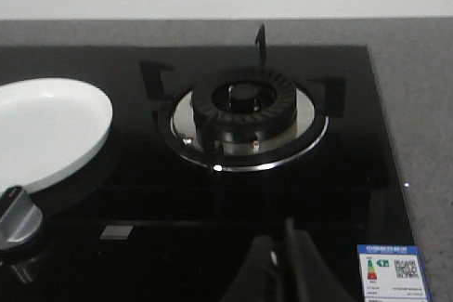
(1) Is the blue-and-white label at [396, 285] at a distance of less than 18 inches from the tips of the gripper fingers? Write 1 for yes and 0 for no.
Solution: 1
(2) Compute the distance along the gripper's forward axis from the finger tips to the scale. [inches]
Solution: No scale in view, so I can't say.
